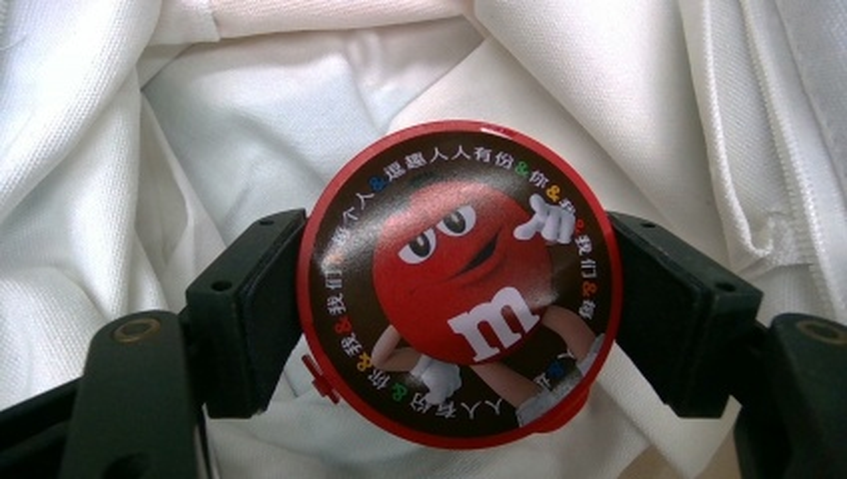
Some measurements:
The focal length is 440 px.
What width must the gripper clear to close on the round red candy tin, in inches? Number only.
2.3
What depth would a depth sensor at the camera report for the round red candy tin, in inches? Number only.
3.0
